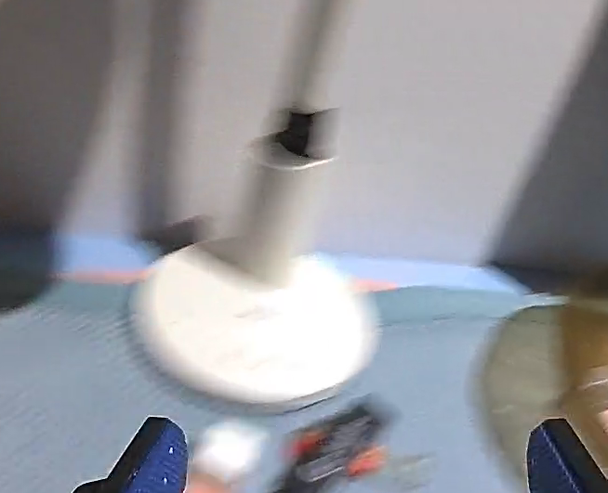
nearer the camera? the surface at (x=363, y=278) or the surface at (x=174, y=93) surface at (x=174, y=93)
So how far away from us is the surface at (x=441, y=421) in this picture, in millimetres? 360
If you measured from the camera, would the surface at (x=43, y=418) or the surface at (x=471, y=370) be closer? surface at (x=43, y=418)
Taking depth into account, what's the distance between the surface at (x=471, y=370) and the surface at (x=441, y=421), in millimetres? 60
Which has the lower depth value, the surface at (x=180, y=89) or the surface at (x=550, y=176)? surface at (x=180, y=89)
